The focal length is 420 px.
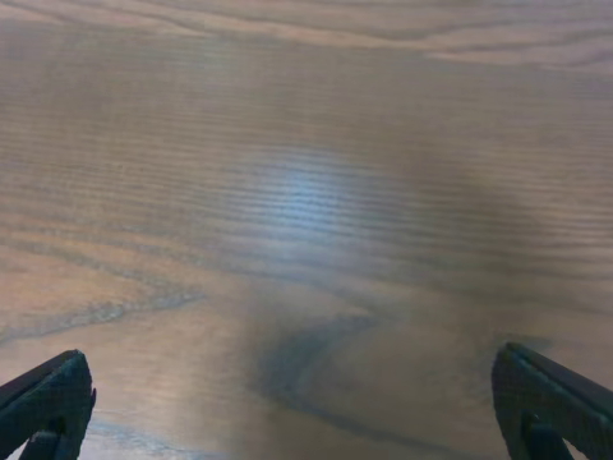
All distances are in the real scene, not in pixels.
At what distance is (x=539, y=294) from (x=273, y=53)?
208 mm

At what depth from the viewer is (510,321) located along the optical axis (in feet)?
0.635

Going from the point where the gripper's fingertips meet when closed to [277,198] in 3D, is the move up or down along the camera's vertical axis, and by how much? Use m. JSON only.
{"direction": "up", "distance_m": 0.051}

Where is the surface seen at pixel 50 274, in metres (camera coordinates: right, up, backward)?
(-0.123, -0.021, -0.190)

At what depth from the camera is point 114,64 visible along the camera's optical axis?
258 mm

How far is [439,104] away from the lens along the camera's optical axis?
0.256m

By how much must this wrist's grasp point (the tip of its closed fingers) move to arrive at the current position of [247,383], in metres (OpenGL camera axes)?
(-0.019, -0.031, -0.079)

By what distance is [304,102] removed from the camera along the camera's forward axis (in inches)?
9.85

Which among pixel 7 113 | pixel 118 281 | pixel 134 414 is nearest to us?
pixel 134 414

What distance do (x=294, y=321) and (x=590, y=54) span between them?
26.9 centimetres

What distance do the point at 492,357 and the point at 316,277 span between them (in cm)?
8.5

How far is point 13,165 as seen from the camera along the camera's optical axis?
0.714 ft

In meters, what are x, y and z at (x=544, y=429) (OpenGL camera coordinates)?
(0.047, -0.040, -0.084)

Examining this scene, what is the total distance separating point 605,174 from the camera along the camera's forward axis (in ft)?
0.778

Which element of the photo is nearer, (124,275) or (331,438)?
(331,438)

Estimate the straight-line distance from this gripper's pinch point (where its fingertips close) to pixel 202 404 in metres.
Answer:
0.091

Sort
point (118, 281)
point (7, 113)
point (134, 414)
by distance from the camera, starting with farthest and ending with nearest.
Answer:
point (7, 113) > point (118, 281) > point (134, 414)

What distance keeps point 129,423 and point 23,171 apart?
0.485 feet

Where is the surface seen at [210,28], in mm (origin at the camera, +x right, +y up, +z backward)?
(-66, 137, -278)

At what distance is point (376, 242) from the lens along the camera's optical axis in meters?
0.209

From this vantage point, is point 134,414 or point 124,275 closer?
point 134,414

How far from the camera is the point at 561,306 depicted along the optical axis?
199 mm

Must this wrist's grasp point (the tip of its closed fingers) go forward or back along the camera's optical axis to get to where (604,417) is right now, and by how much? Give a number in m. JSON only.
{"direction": "back", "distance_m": 0.029}

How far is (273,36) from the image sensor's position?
277 mm

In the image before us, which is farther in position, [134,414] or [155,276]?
[155,276]

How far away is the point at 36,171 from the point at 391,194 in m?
0.193

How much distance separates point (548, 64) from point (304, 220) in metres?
0.200
